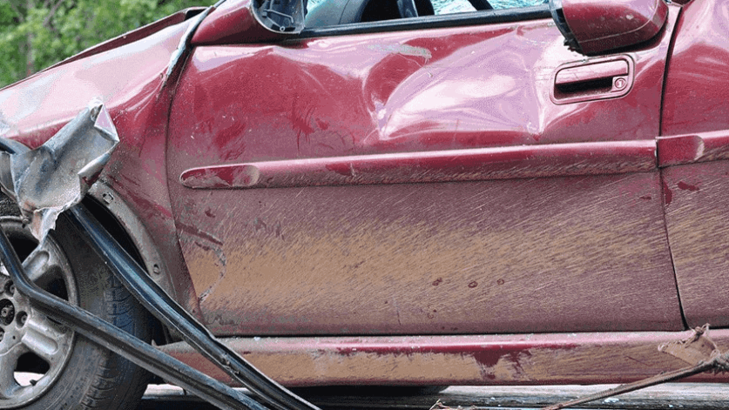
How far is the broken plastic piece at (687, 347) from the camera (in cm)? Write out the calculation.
Opposite edges: (657, 349), (708, 325)
Real size ≈ 13.2 cm
Apparent size = sqrt((708 - 657)^2 + (349 - 325)^2) = 56 px
Focal length ≈ 2040 px
Depth = focal length * real size / apparent size = 2040 * 13.2 / 56 = 480.9 cm
